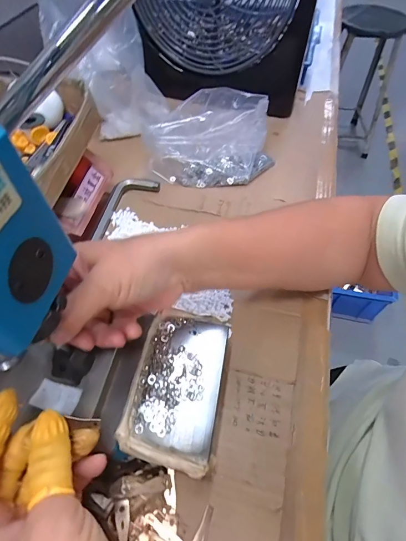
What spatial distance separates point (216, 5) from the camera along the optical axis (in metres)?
0.483

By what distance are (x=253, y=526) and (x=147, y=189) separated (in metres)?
0.380

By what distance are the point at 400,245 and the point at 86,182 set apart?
340mm

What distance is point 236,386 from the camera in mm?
295

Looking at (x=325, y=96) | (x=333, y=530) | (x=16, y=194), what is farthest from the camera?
(x=325, y=96)

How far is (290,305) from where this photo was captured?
338 millimetres

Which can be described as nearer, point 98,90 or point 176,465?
point 176,465

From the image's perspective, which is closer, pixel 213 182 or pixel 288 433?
pixel 288 433

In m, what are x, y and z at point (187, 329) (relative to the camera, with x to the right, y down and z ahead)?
(-0.014, 0.052, 0.286)

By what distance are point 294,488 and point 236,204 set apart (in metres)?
0.317

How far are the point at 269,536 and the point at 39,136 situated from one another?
42.5cm

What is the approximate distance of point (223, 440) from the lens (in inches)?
10.57

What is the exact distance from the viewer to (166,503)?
0.243 metres

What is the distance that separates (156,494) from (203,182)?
366mm

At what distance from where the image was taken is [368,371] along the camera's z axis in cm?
44.3

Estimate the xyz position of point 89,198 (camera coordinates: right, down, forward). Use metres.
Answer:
(-0.135, -0.085, 0.381)

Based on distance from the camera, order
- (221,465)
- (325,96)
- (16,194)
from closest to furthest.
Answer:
1. (16,194)
2. (221,465)
3. (325,96)

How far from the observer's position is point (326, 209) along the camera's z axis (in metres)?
0.294

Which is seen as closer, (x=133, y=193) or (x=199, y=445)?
(x=199, y=445)

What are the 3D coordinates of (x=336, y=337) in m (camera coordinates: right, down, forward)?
(0.451, 0.227, 1.083)

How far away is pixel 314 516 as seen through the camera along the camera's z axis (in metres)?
0.251

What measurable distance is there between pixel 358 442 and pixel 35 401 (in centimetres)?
30.0

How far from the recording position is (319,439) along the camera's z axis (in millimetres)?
275
